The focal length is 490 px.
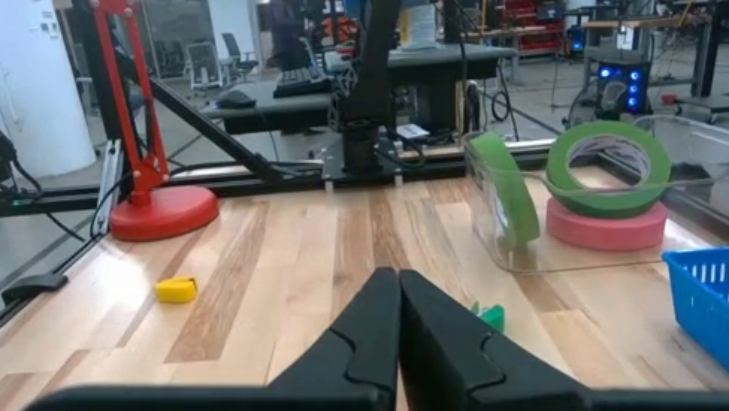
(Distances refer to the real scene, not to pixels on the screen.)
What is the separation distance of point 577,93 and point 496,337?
4443 millimetres

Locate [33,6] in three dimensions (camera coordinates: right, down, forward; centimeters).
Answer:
(-213.1, -127.9, 305.4)

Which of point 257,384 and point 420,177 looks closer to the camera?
point 257,384

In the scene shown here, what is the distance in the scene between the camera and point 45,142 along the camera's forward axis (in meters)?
3.284

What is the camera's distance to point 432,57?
3.740 ft

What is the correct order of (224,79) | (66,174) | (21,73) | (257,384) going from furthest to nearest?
(224,79)
(66,174)
(21,73)
(257,384)

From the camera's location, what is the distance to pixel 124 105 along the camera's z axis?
62.3cm

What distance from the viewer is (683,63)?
4.515 meters

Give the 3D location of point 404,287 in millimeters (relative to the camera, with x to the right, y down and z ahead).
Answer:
(7, 16, 92)

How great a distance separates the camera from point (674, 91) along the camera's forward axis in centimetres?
443.4

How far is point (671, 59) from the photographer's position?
13.943ft

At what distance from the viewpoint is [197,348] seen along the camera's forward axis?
15.83 inches

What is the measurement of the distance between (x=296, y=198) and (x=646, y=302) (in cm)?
48.0

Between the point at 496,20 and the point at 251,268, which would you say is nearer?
the point at 251,268

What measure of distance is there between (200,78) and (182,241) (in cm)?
383.2

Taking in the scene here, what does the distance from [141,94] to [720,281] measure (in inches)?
26.03

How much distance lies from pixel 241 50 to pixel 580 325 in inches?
170.03

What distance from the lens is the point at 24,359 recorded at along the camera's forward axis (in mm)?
405

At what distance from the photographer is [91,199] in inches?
29.99

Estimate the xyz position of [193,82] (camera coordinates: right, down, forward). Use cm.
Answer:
(-144.1, -103.0, 404.8)

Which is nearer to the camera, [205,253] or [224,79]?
[205,253]

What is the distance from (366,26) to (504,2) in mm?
4198

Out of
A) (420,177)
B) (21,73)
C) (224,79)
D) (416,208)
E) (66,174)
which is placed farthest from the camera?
(224,79)
